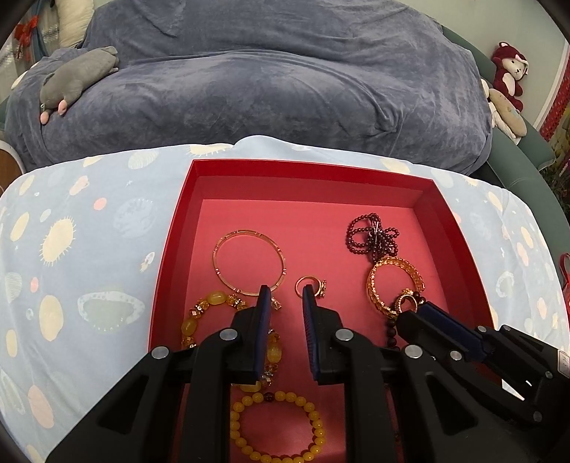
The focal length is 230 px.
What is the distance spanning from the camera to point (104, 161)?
23.5 cm

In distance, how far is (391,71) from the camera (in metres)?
0.74

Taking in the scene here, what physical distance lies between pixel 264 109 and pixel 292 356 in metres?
0.62

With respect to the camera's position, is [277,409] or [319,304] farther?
[319,304]

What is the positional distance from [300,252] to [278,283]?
3.4 centimetres

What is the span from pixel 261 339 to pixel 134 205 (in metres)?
0.20

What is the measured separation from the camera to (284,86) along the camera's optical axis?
0.56 m

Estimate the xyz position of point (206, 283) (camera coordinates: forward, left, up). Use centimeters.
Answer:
(16.5, 6.0, -4.0)

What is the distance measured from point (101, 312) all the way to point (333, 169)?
0.777 feet

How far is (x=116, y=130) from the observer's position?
0.52 metres

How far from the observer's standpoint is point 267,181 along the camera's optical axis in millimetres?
199

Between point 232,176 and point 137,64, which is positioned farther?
point 137,64

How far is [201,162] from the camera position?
17.5 centimetres

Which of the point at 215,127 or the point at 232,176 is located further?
the point at 215,127

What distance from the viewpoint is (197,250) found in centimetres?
18.0

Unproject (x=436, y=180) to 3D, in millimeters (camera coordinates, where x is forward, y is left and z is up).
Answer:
(287, -233, 79)

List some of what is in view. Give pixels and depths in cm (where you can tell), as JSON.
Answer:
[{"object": "yellow bead bracelet", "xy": [282, 424]}, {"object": "amber bracelet", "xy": [197, 317]}, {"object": "chain bracelet", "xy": [392, 264]}, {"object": "thin bangle", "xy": [248, 262]}, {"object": "red tray", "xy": [448, 221], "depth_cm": 18.0}, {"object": "spotted tablecloth", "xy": [82, 251]}]

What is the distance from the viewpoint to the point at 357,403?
4.6 centimetres
